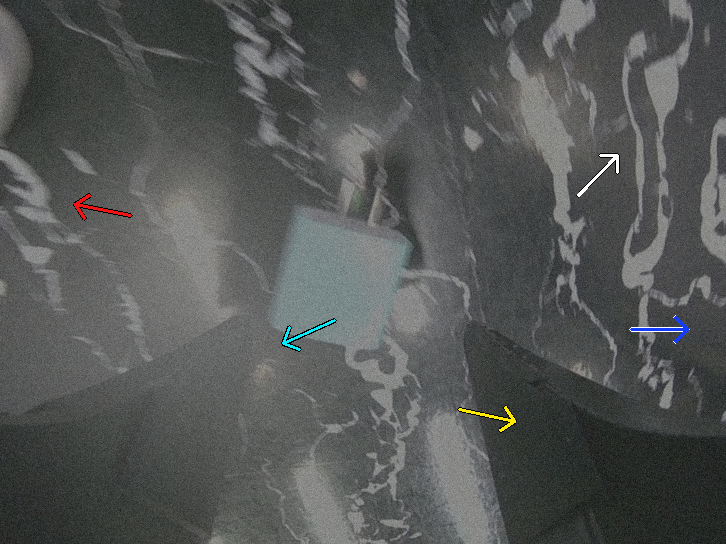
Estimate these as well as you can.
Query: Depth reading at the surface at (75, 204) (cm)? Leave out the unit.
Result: 15.9
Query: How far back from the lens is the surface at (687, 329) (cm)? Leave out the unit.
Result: 21.6
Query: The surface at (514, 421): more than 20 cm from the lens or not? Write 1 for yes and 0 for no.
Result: 0
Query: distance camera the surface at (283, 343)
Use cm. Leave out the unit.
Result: 18.8
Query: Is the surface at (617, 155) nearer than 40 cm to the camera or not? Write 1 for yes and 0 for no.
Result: 1
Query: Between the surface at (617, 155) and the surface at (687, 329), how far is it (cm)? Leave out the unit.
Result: 10.0
